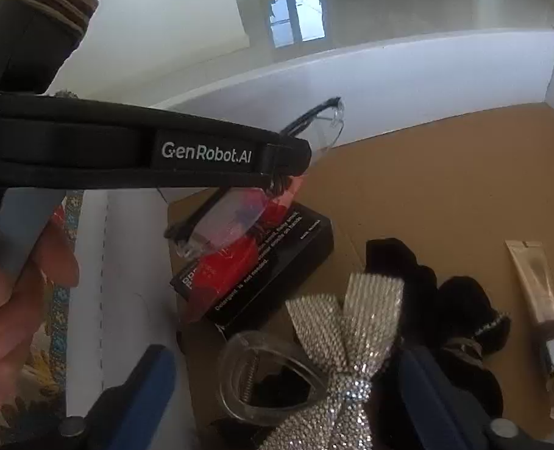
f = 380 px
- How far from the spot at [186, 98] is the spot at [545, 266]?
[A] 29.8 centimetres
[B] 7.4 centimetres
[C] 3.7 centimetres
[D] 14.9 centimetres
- A
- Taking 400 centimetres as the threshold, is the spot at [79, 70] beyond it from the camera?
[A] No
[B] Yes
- A
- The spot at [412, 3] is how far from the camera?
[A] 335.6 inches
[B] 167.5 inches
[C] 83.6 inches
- C
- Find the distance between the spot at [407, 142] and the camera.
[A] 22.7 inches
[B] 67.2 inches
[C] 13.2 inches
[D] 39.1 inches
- C
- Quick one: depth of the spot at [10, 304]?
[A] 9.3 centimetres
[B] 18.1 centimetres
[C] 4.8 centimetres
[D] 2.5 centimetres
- A
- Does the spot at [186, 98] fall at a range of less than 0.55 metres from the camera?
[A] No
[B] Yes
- B
